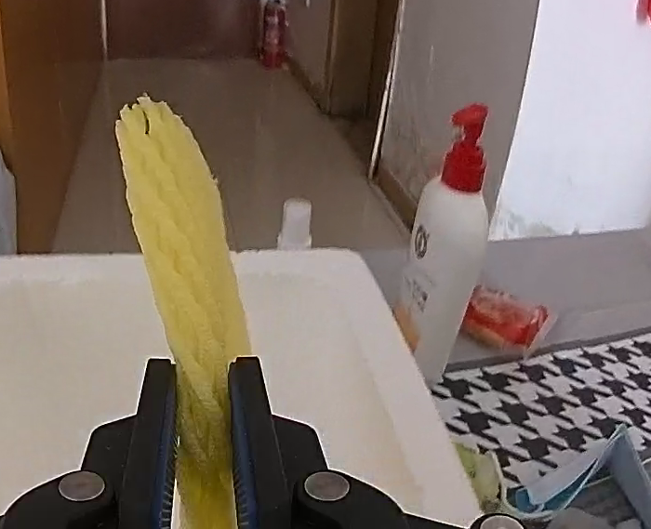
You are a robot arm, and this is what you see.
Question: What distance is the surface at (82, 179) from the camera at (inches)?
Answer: 81.8

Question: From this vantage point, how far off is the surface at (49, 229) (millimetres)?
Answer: 1630

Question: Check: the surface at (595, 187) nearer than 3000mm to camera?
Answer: Yes.

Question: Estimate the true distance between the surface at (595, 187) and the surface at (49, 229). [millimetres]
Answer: 1705

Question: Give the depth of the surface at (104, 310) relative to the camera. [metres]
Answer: 0.227

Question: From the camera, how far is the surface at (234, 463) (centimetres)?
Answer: 9.7

